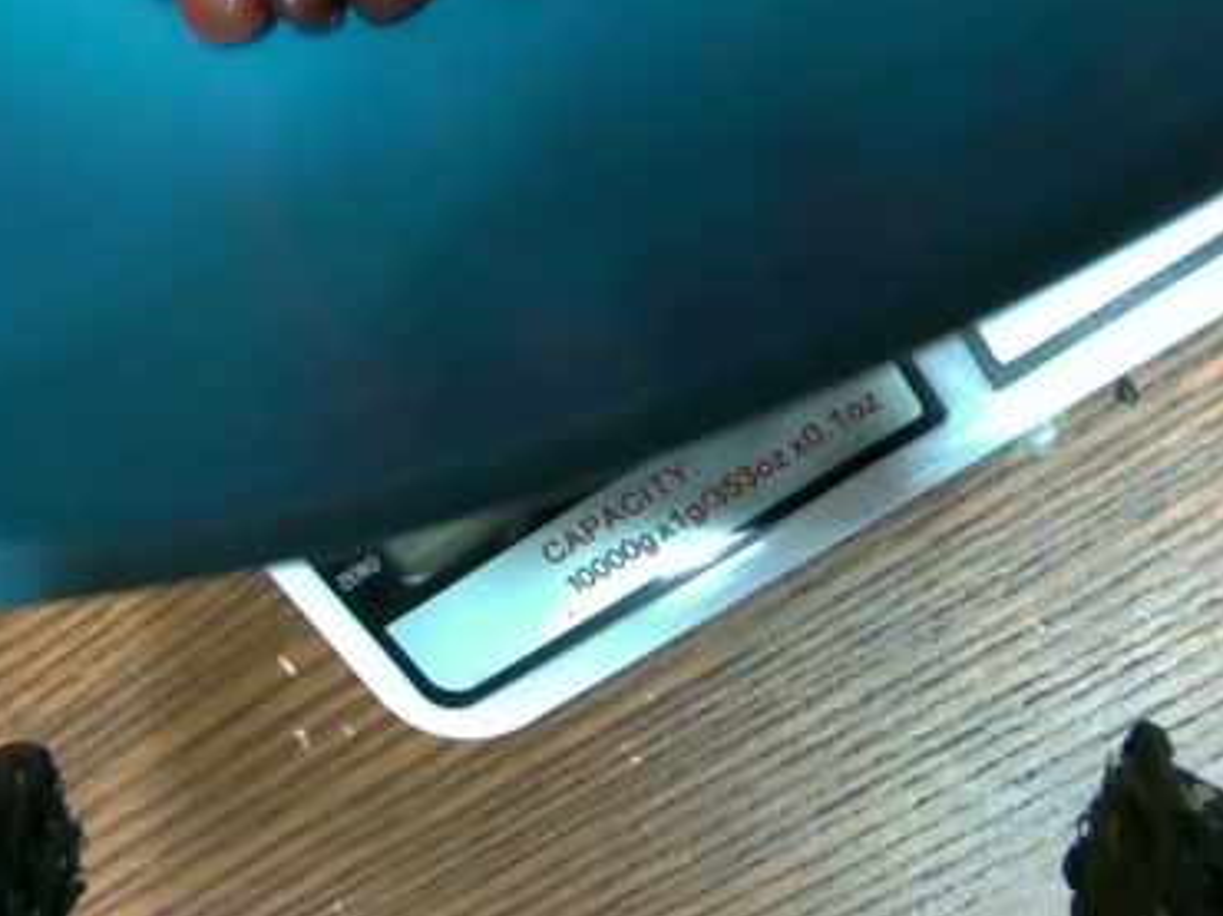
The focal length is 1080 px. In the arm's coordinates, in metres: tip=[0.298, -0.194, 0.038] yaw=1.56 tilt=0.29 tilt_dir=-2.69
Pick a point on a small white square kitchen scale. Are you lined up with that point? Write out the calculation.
Small white square kitchen scale: at (504, 606)
Spot straight below the gripper: (624, 667)
Offset right in the picture ≈ -0.014 m
Offset up in the picture ≈ 0.007 m
Picture right, in the arm's axes = (cos(yaw), sin(yaw)) = (cos(1.56), sin(1.56)) = (0.011, 1.000)
Picture up, in the arm's axes = (-sin(yaw), cos(yaw)) = (-1.000, 0.011)
Move = offset right * picture right + offset up * picture up = -0.014 * (0.011, 1.000) + 0.007 * (-1.000, 0.011) = (-0.007, -0.014) m
New position = tip + move = (0.298, -0.194) + (-0.007, -0.014) = (0.291, -0.208) m
Distance to move = sqrt((-0.007)^2 + (-0.014)^2) = 0.016 m
Lined up (within 0.02 m)? 0.016 < 0.02, so yes
